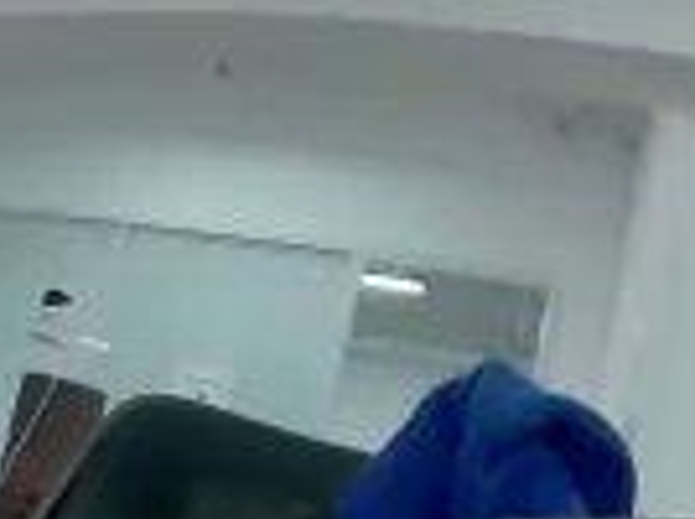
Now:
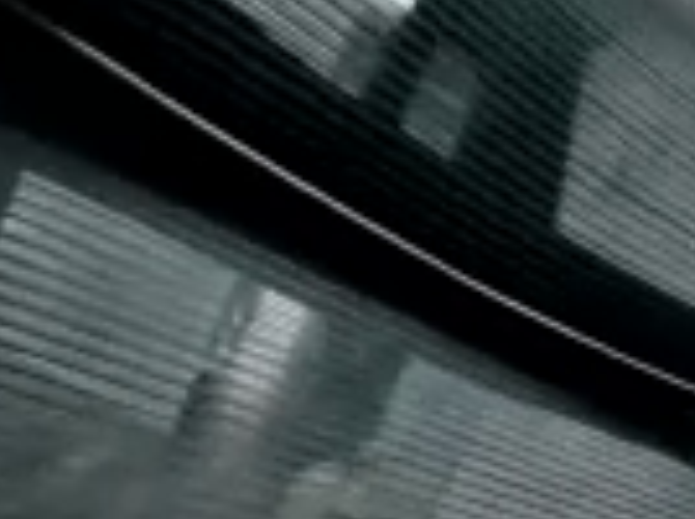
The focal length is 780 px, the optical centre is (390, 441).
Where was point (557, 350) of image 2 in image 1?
out of view
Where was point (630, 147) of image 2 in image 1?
out of view
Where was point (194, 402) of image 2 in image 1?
out of view
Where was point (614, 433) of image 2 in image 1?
out of view
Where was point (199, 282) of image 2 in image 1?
out of view
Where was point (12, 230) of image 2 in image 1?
out of view
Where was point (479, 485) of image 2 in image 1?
out of view
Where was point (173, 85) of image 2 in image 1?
out of view
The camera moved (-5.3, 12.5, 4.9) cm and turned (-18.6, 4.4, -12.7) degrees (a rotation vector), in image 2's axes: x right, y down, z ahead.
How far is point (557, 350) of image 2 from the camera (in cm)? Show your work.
Match in image 1: out of view, so can't triangulate
Depth by eye ≈ 24.4 cm
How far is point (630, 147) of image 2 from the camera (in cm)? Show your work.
Match in image 1: out of view, so can't triangulate
Depth by eye ≈ 23.0 cm
